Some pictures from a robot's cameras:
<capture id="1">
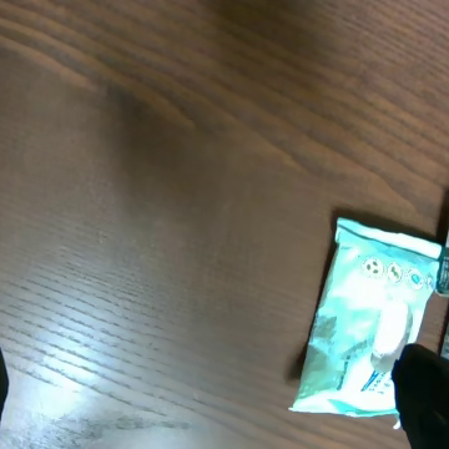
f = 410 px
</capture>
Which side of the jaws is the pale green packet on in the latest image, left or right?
right
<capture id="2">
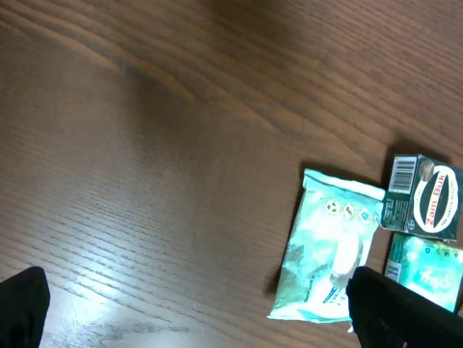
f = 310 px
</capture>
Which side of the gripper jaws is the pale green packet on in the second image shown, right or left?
right
